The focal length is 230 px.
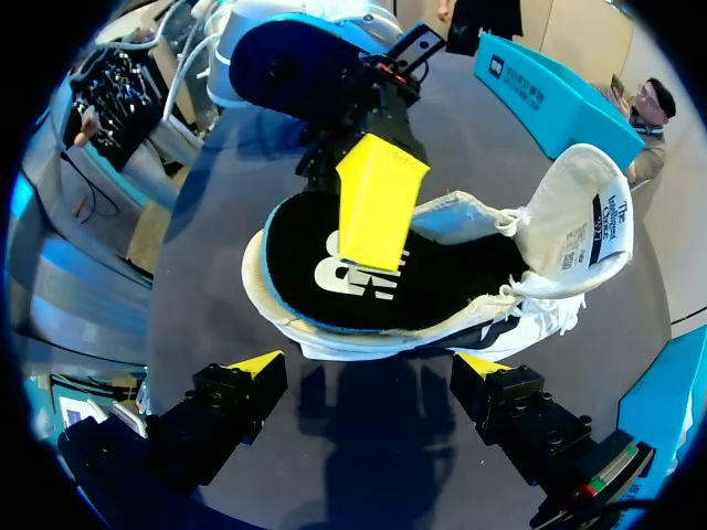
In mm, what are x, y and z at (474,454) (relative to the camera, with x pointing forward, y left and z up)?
(150, -98, -170)

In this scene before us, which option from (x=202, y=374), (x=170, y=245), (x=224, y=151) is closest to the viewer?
(x=202, y=374)

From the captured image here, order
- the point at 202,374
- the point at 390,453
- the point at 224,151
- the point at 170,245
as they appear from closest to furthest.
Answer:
the point at 202,374 → the point at 390,453 → the point at 170,245 → the point at 224,151

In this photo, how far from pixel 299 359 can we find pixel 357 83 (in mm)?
209

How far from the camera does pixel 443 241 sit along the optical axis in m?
0.14

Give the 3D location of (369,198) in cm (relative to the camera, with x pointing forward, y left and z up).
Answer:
(7.3, 0.0, 2.4)

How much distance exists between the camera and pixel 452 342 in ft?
0.44

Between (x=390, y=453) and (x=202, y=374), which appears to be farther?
(x=390, y=453)

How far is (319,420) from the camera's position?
0.17 meters

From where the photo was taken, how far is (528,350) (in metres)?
0.18

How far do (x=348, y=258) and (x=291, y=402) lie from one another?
172 millimetres

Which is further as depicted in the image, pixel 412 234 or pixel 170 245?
pixel 170 245

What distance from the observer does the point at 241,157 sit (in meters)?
0.30

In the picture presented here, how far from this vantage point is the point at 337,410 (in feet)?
0.57

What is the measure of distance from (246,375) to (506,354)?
198mm

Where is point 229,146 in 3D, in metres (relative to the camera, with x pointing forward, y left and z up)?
(0.317, 0.250, 0.224)

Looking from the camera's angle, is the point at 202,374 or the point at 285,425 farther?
the point at 285,425

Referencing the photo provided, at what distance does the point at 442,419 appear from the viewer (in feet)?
0.55

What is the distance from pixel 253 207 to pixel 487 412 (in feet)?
0.98

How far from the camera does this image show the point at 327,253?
0.11m

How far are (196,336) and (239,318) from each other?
2.63 inches

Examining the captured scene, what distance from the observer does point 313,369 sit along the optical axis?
0.19 m

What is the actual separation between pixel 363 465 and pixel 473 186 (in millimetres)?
325
